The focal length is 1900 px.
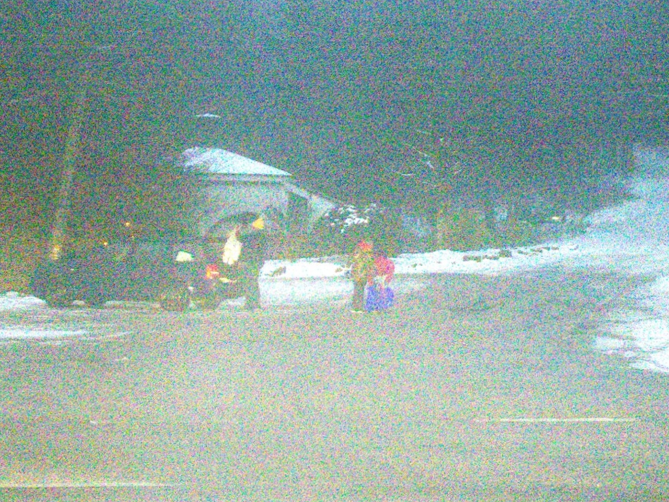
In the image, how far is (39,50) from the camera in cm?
3594

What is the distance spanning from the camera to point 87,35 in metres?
41.7

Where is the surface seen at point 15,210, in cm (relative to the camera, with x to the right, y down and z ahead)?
(-688, -88, 4106)

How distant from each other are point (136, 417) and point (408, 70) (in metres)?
50.9

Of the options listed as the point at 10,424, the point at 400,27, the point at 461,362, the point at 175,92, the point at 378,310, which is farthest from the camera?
the point at 400,27

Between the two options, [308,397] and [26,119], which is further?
[26,119]

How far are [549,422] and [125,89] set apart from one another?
27310 millimetres

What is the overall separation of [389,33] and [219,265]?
3290cm

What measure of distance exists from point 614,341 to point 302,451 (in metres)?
15.8

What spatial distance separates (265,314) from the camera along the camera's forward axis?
1374 inches

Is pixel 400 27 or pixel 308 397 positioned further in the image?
pixel 400 27

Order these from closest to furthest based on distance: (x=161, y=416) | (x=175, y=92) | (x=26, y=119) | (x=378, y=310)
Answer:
(x=161, y=416)
(x=378, y=310)
(x=175, y=92)
(x=26, y=119)

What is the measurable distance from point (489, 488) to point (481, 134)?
192 feet

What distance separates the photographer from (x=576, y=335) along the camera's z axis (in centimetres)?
2968

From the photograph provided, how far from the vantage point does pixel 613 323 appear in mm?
33249

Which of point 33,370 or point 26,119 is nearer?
point 33,370

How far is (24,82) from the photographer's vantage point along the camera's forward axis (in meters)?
35.7

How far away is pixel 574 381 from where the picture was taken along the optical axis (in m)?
20.1

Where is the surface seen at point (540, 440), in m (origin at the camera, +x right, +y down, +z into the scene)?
(1.52, 1.39, 14.02)

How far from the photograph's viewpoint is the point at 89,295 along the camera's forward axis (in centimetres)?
3751

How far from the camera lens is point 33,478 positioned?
1132 centimetres

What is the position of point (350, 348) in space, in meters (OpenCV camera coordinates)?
(0.21, 1.31, 25.67)

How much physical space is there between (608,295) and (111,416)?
28429 mm
